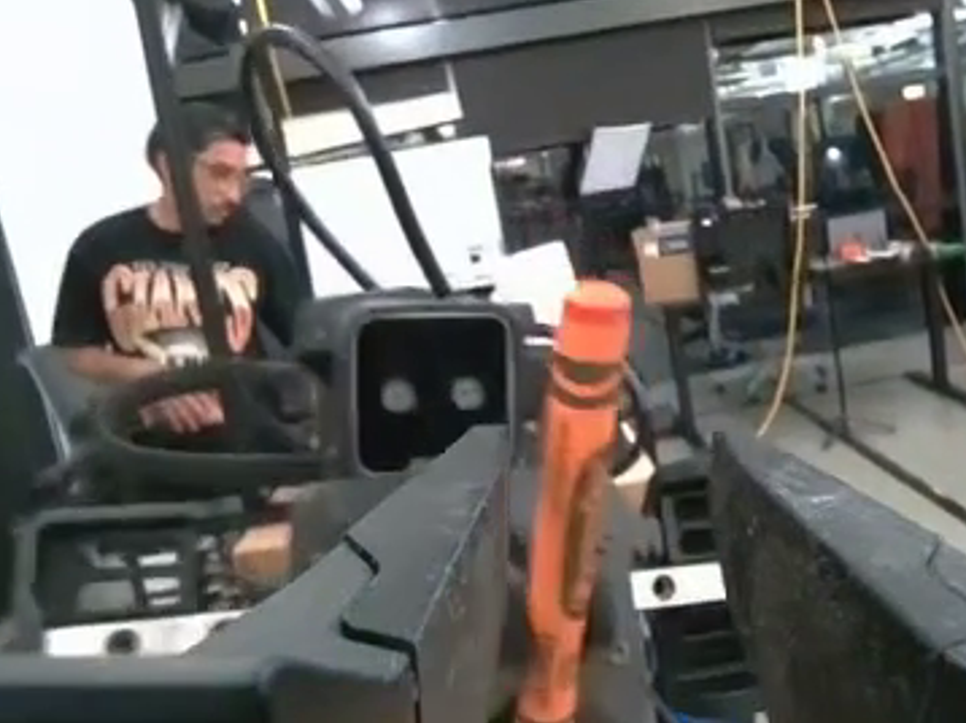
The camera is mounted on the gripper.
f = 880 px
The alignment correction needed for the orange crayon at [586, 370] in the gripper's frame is six millimetres left and sixteen millimetres up.
